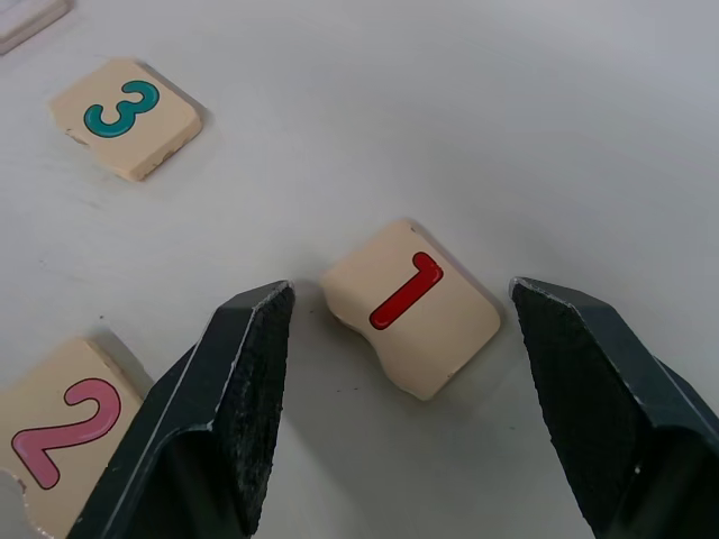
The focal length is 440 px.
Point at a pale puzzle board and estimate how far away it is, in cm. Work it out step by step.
Location: (396, 291)
Edge pixels: (354, 251), (463, 364)
Span in pixels = √((463 − 354)² + (364 − 251)²) = 157 px
True span ≈ 3.6 cm
Distance from the camera = focal length × true span ÷ span in pixels = 440 × 3.6 ÷ 157 = 10.1 cm
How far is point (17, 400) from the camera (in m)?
0.094
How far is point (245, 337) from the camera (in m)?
0.072
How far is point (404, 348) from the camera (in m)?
0.097
